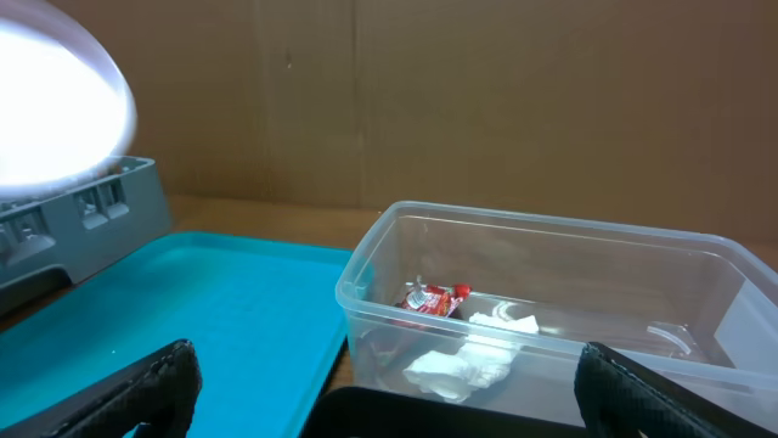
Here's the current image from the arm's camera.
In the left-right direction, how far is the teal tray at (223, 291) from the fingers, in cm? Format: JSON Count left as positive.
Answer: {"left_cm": 18.1}
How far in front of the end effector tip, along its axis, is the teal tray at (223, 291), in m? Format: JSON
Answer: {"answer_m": 0.288}
